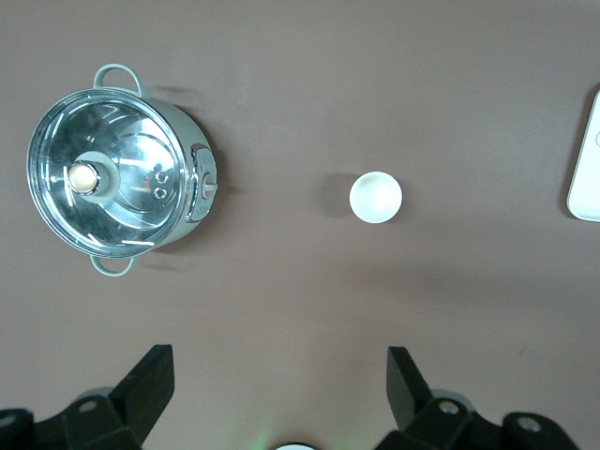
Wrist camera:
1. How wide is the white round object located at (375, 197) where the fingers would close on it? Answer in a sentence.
That'd be about 3.1 inches.
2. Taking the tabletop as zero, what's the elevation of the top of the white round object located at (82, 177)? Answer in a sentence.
Its top is 7.5 inches up.
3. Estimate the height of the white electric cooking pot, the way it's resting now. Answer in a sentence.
It stands 7.4 inches high.
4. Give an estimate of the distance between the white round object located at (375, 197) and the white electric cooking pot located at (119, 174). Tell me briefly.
Estimated: 14.6 inches.
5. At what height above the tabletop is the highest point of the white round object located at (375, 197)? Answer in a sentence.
Its top is 2.9 inches up.
